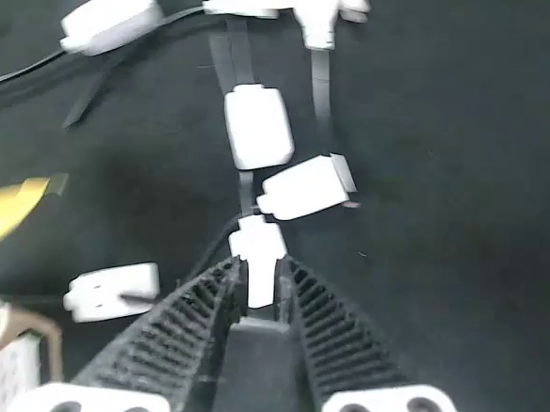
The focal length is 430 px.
What depth does the camera see point (482,17) at? A rough figure will do.

283 millimeters

Answer this for the image: point (306,355) closer to the camera than point (260,126)? Reply YES or NO.

YES

how far is it point (274,19) to point (71,254)
A rough figure will do.

214 millimeters

What's the distance from my viewpoint to point (274,19)? A rough figure will do.

292 millimeters

Tell me how far into the scene point (181,297) sits, measured from the camera. A rough figure will do.

107 millimeters

What distance is there between point (515,120) and point (260,126)? A rough figure will do.

167 millimeters

